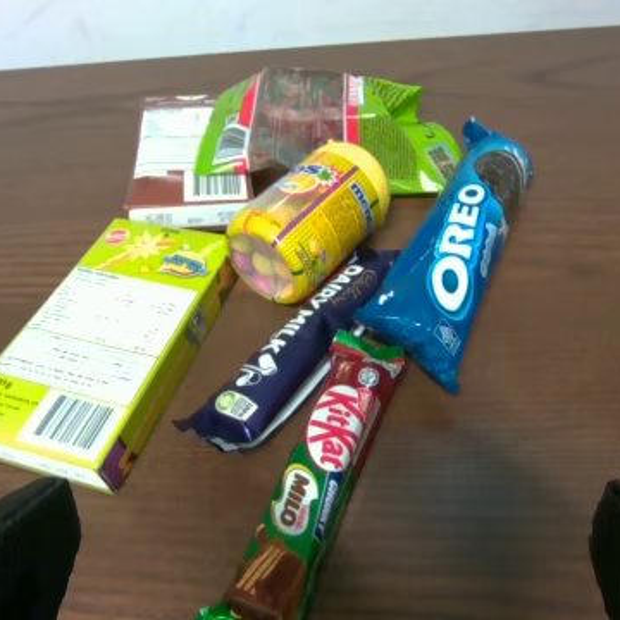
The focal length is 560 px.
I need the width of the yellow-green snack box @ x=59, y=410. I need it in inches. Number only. 3.1
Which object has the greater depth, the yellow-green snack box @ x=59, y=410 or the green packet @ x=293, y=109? green packet
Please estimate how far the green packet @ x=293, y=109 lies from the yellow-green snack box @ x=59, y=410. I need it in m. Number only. 0.259
